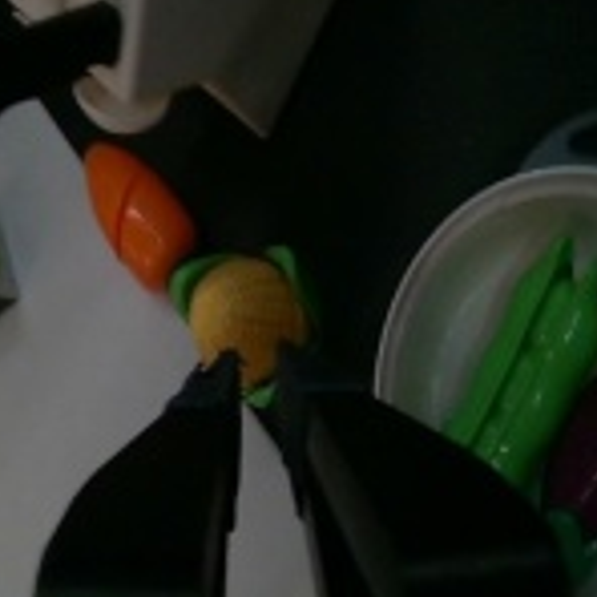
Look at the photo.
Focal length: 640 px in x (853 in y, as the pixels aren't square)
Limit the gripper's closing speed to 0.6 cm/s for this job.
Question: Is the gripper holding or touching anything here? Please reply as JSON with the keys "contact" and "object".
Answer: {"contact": "unclear, the jaw tips overlap it in view", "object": "yellow rounded toy with green leaf-like parts"}

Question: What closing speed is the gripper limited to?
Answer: 0.6 cm/s

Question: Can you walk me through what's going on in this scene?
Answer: Dark gripper jaws reach in from the bottom of a dimly lit view, toward colourful plastic toy food. An orange piece and a yellow one with green leaf-like parts lie near the edge of a white surface. On the right, a pale round container holds bright green and dark purple items.

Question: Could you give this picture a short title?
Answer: Robot Gripper Among Toy Vegetables

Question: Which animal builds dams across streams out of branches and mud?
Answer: Beavers build dams across streams using branches and mud.

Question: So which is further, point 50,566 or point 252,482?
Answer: point 252,482

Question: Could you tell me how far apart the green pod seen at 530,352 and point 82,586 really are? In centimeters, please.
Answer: 18.6

